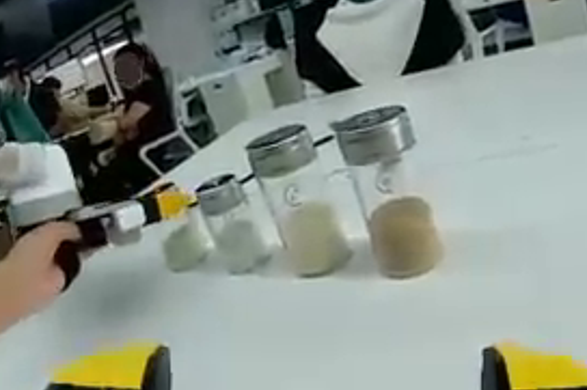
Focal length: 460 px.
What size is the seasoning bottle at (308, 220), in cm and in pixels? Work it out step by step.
Real span ~ 12.8 cm
Opposite edges: (274, 132), (329, 273)
Span in the image = sqrt((329 - 274)**2 + (273 - 132)**2) = 151 px
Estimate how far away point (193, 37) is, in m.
5.770
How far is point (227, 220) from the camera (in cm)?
41.1
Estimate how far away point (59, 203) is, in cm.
35.0
